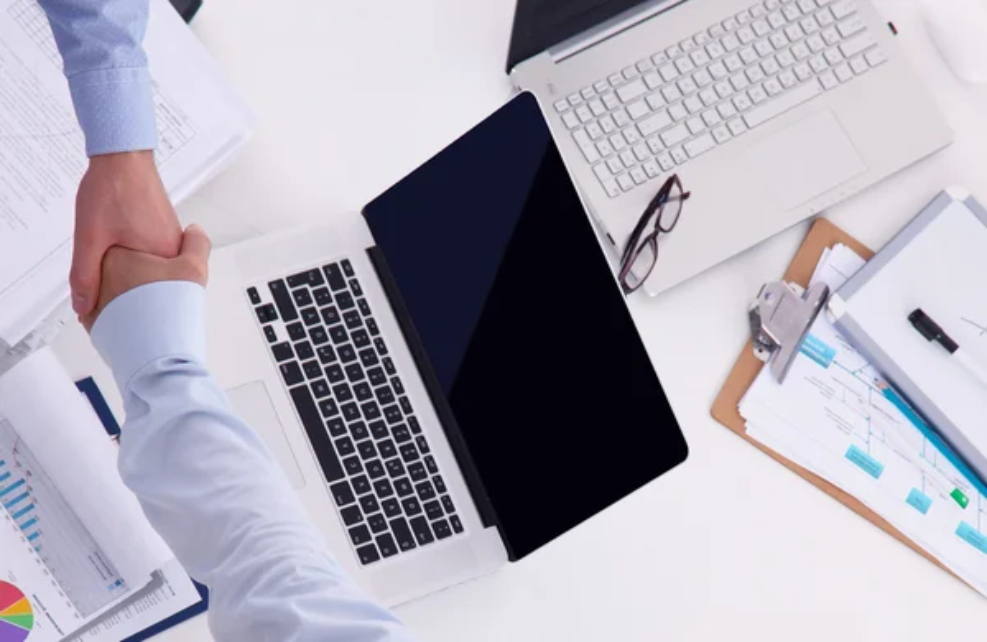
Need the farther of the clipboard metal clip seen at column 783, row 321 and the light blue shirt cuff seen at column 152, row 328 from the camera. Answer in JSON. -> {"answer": "clipboard metal clip"}
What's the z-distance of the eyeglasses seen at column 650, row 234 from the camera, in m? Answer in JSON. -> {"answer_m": 1.553}
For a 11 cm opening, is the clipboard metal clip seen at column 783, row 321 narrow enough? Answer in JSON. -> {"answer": true}
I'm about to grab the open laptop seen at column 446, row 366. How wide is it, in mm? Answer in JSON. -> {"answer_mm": 362}
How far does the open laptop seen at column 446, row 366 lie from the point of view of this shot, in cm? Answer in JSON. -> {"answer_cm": 144.5}
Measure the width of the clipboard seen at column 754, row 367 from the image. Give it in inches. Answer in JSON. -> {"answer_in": 8.4}
